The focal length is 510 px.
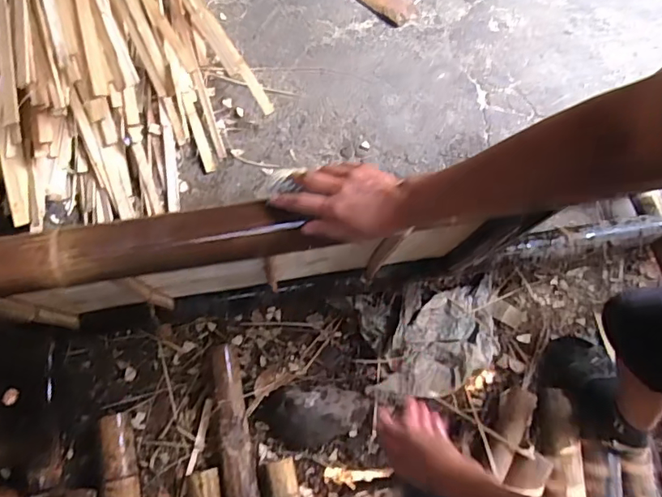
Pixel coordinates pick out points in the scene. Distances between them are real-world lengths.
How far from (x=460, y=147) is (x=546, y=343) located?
53.4 centimetres

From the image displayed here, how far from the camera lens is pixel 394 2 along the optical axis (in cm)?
155.1

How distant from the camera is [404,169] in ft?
4.608

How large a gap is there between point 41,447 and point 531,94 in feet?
4.944

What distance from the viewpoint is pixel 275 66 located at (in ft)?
4.769

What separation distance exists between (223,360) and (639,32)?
1564 mm

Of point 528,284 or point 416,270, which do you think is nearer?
point 416,270

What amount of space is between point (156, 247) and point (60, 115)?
745 millimetres

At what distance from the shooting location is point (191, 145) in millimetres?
1329

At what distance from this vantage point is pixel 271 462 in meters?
1.093

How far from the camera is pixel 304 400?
3.548 feet

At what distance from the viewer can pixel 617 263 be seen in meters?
1.362

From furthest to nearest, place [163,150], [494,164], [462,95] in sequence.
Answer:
[462,95] → [163,150] → [494,164]

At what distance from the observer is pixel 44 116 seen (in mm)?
1131

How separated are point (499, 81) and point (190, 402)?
1201 mm

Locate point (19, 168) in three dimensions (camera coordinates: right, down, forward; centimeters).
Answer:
(-74.3, -19.0, 115.2)

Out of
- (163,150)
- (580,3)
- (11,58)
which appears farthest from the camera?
(580,3)

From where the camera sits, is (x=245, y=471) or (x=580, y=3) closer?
(x=245, y=471)

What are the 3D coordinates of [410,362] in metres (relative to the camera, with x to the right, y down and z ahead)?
(0.178, 0.256, 1.218)

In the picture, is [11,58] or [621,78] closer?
[11,58]

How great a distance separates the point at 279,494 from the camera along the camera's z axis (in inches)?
42.48

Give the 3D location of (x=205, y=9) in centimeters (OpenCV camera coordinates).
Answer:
(-37.1, -70.4, 141.5)

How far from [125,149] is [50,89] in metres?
0.227
